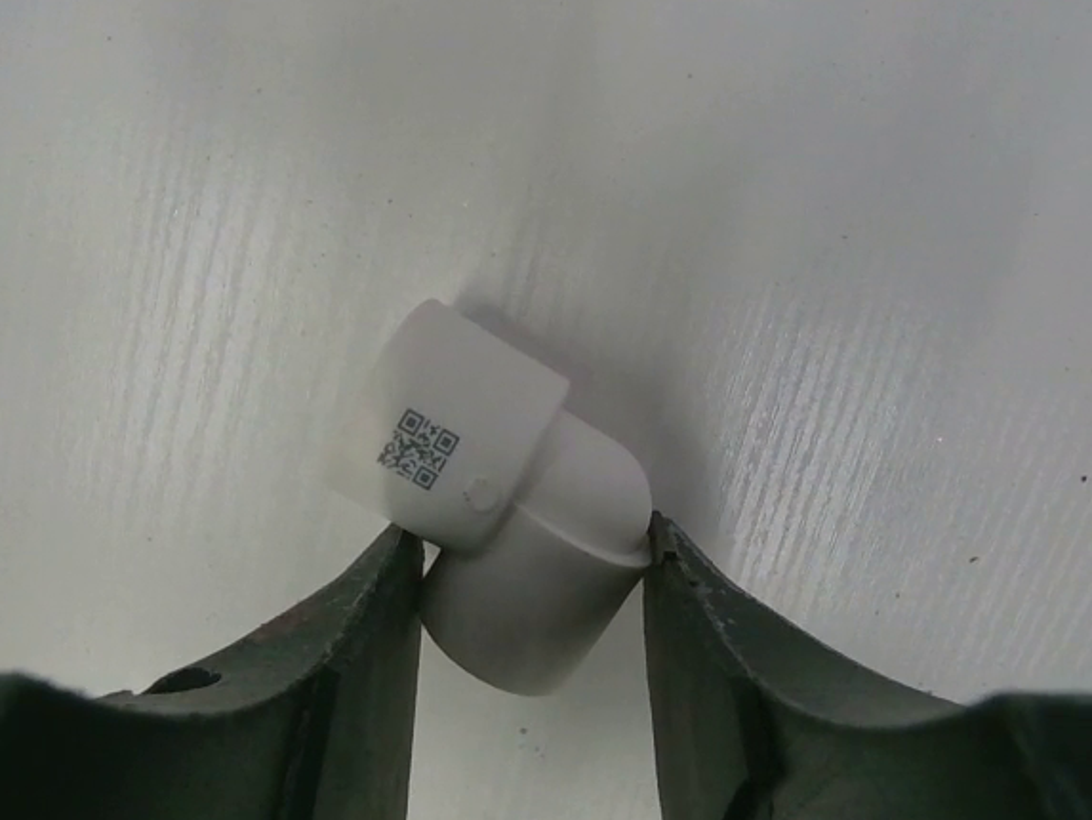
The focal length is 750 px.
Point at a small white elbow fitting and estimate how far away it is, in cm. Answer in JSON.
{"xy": [465, 449], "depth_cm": 10.9}
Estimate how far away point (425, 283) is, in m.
0.146
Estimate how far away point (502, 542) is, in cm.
11.3
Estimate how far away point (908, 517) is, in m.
0.146
